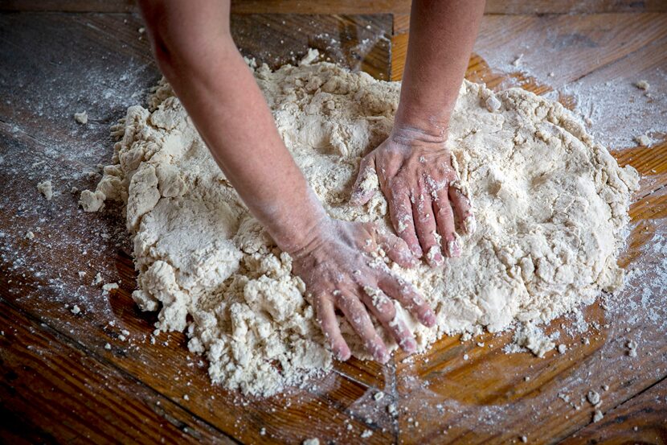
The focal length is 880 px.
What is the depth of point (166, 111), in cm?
115.4
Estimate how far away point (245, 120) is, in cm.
89.0
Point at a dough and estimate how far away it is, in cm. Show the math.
Pixel: (330, 138)
Opposite edges: (89, 206), (628, 202)
Size in the image = sqrt((628 - 89)^2 + (206 - 202)^2) = 539 px
Physical size: about 64.0 cm
Distance = focal length * physical size / size in the image = 880 * 64.0 / 539 = 104.5 cm
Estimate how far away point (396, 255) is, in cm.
99.4
